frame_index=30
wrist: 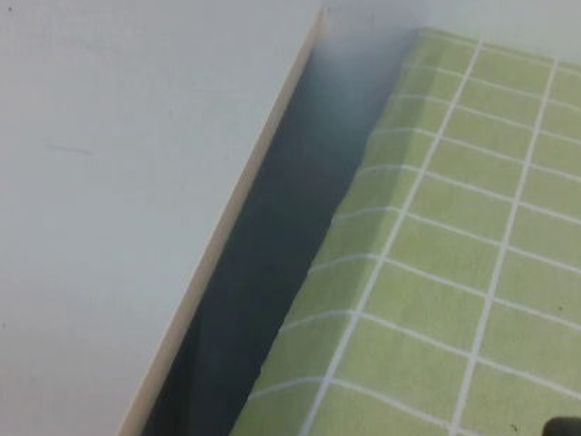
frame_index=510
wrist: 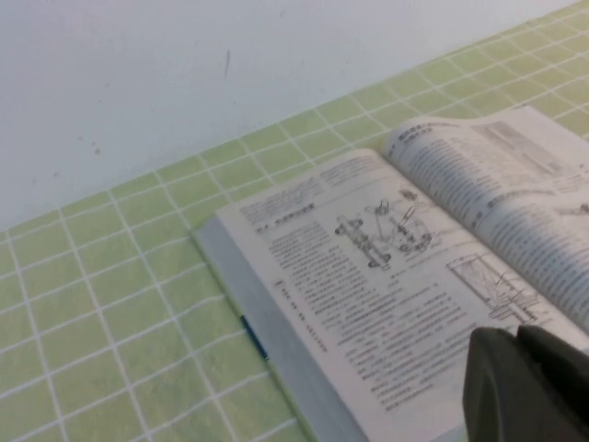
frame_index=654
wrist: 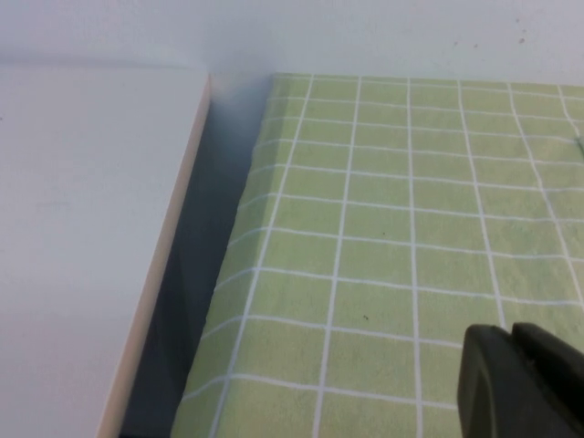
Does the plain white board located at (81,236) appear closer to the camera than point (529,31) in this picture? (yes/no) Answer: yes
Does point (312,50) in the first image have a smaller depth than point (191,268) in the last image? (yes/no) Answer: yes
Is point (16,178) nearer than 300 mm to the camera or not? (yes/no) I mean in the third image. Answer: no
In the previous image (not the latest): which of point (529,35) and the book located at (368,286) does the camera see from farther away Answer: point (529,35)
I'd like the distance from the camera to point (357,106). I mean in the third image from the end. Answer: 603 mm
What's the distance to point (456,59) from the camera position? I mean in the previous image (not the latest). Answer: 710 mm
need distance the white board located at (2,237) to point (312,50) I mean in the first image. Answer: 287 mm
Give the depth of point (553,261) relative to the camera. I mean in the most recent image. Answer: 348 mm
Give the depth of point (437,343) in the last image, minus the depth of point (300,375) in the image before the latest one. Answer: -74 mm
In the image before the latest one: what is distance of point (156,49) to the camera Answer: 476 mm
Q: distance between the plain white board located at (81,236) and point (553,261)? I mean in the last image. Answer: 308 mm
